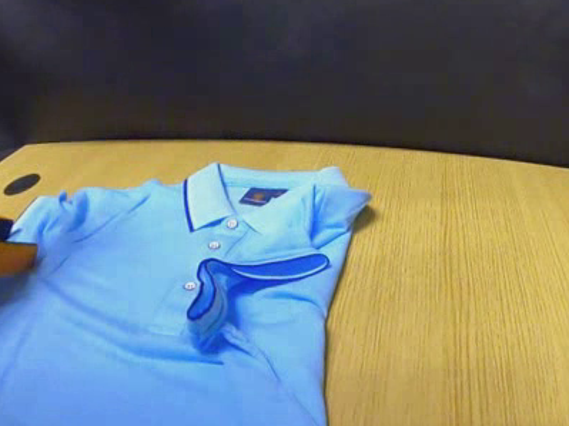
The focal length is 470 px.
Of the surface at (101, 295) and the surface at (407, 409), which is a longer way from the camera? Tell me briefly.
The surface at (101, 295) is the more distant one.
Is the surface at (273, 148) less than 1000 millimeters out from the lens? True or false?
True
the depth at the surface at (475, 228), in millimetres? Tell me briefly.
Depth: 380 millimeters.
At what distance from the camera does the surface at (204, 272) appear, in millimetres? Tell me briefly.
Somewhere near 290 millimeters.
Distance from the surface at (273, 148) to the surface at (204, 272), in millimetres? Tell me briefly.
It's about 308 millimeters.
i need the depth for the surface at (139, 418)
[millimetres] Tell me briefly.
Looks like 236 millimeters.
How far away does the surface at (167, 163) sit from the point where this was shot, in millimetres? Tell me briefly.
Somewhere near 564 millimeters.
